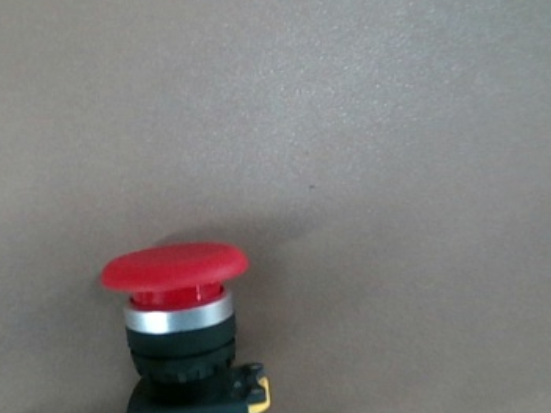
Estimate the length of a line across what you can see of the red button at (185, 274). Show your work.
Actual size ≈ 3.8 cm
Edge pixels: (106, 286), (247, 266)
Size in pixels = √((247 − 106)² + (286 − 266)²) = 142 px
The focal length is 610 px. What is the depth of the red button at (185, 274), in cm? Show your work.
Depth = focal length × actual size / size in pixels = 610 × 3.8 / 142 = 16.3 cm
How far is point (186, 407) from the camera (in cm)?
16.0
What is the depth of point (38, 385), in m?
0.184
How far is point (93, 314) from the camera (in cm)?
18.2
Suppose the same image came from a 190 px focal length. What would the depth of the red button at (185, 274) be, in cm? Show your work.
Depth = focal length × actual size / size in pixels = 190 × 3.8 / 142 = 5.1 cm
